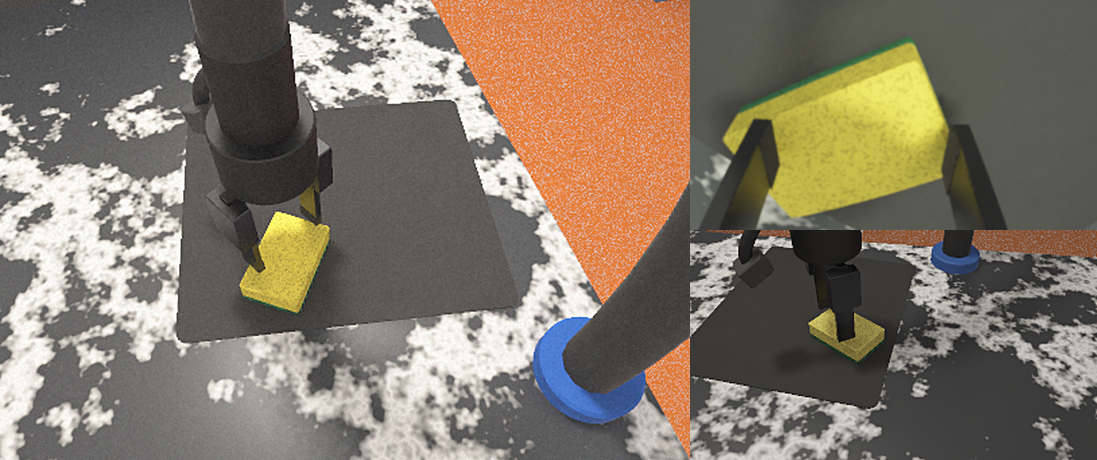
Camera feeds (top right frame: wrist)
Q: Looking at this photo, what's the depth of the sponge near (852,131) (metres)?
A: 0.121 m
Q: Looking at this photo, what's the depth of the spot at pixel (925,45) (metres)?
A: 0.131 m
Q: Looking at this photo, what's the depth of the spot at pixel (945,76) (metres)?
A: 0.140 m
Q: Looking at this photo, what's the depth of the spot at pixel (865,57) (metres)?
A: 0.127 m
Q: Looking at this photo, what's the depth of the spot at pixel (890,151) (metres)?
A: 0.128 m
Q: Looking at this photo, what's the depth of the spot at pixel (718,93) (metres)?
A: 0.139 m
